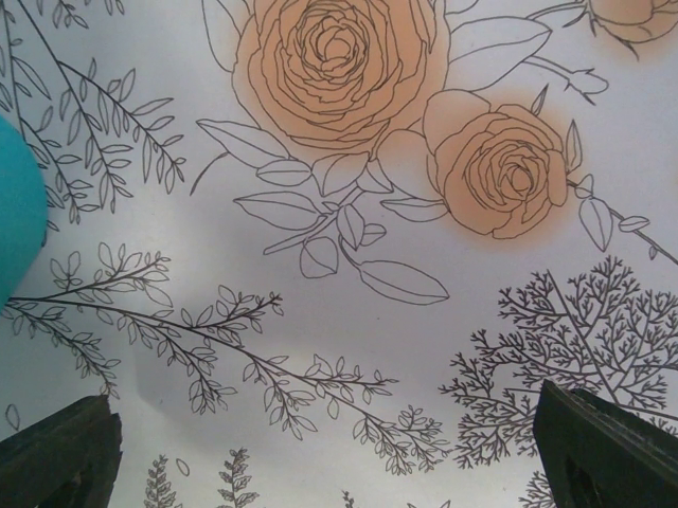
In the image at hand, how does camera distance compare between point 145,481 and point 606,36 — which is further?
point 145,481

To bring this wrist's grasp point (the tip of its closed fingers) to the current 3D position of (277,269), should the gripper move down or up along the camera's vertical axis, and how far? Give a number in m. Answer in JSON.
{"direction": "up", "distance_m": 0.031}

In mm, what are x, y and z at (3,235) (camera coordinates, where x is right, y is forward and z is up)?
(-73, 96, 4)

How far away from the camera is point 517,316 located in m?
0.10

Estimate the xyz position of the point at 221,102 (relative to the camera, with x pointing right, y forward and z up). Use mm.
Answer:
(-24, 91, 31)

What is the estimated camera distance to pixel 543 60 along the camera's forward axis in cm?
8.9

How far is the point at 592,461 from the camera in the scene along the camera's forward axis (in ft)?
0.27

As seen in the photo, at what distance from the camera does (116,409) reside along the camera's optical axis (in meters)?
0.11

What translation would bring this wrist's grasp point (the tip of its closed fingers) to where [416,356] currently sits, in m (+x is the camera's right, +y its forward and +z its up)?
(0.018, 0.008, 0.012)

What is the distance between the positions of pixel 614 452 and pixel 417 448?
0.04m

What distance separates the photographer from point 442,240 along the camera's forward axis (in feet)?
0.32

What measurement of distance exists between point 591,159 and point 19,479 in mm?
116

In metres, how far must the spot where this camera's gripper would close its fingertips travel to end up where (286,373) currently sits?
0.02

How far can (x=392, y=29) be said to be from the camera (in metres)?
0.09

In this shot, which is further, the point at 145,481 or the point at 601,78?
the point at 145,481

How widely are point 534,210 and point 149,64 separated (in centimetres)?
8.4

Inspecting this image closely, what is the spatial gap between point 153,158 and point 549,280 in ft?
0.29

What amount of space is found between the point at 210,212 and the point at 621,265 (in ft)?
0.29

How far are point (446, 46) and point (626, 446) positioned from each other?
77mm

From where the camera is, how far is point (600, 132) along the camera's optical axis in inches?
3.64

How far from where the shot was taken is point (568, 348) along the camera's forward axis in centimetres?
10.3

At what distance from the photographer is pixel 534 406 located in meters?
0.11

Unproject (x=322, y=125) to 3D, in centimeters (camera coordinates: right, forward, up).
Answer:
(-0.3, 9.2, 2.6)

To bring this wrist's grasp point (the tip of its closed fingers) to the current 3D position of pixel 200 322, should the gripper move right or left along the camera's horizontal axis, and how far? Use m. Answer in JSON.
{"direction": "left", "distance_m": 0.031}
